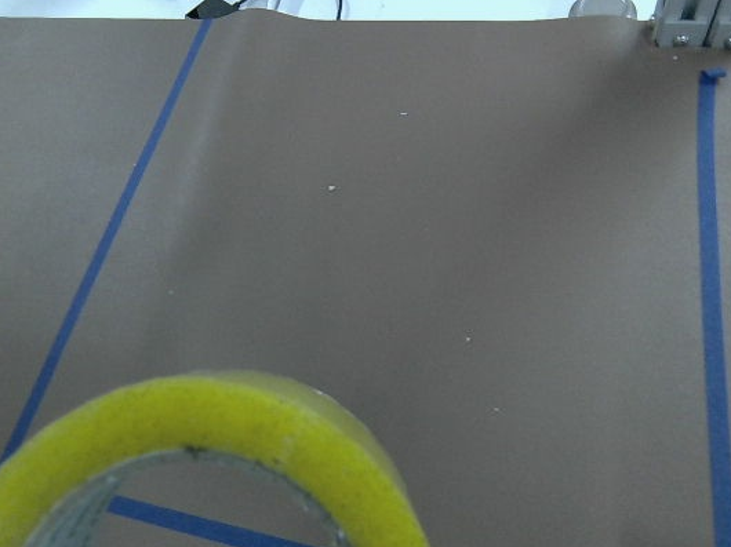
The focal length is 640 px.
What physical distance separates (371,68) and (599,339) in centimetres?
27.4

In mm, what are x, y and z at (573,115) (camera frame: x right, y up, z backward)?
(145, 111, -449)

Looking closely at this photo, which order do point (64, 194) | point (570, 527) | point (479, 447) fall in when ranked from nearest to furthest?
point (570, 527) → point (479, 447) → point (64, 194)

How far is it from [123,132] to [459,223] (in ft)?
0.957

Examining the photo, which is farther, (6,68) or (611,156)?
(6,68)

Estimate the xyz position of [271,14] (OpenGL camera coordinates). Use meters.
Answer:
(-0.083, 0.229, -0.553)

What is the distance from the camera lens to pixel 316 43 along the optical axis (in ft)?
1.730

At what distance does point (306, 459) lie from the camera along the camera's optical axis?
11.4 cm

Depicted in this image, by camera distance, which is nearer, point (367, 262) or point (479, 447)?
point (479, 447)

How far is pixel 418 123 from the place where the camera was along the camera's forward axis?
46.9cm

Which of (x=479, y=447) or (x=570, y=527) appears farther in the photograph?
(x=479, y=447)

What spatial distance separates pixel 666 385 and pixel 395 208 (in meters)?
0.196

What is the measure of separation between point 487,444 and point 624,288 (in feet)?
0.407

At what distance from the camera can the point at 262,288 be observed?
0.424 m

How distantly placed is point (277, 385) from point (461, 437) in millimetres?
255

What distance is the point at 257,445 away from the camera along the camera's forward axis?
11.3 cm

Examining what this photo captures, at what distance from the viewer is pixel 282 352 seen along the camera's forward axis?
399 mm

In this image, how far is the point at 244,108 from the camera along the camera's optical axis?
0.506 m

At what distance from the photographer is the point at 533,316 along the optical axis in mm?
383

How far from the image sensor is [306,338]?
1.314ft

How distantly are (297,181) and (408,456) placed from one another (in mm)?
213

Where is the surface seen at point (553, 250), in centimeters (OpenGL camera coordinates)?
(11.7, 1.5, -40.1)

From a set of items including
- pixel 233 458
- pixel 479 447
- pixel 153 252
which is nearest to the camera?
pixel 233 458
